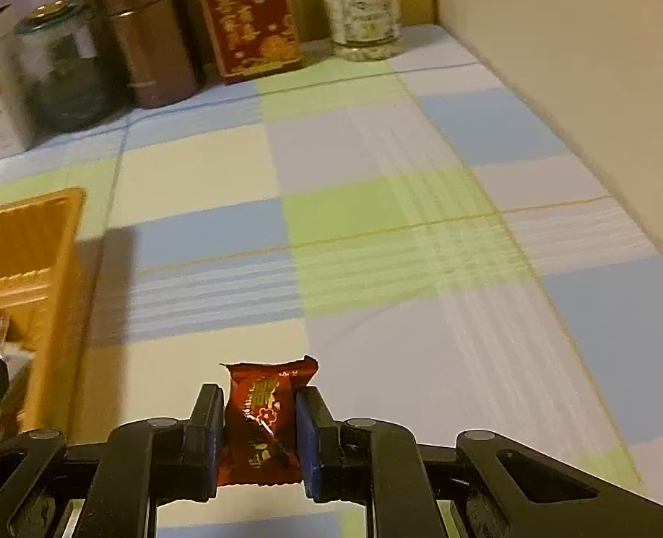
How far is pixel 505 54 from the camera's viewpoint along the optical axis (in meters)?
0.591

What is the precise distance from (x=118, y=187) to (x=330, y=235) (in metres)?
0.249

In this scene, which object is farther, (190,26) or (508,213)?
(190,26)

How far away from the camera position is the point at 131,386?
0.350m

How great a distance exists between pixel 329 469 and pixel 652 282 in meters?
0.373

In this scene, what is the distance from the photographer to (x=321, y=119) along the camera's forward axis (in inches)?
22.85

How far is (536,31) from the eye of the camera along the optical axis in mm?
502

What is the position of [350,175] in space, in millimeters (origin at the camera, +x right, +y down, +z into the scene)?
(19, -87, 499)

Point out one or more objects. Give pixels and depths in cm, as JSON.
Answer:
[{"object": "red candy", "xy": [261, 420], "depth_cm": 13.2}]

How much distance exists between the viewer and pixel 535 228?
0.423m

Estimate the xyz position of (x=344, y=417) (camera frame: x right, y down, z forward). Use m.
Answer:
(0.009, 0.091, 0.321)

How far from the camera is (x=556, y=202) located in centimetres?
44.4

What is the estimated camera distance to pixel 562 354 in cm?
33.4

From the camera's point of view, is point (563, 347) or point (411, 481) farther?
point (563, 347)

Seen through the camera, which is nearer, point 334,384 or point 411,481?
point 411,481

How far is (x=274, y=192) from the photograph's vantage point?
492 millimetres

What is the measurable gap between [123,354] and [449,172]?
0.324 metres

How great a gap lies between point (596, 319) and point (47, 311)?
0.379 m
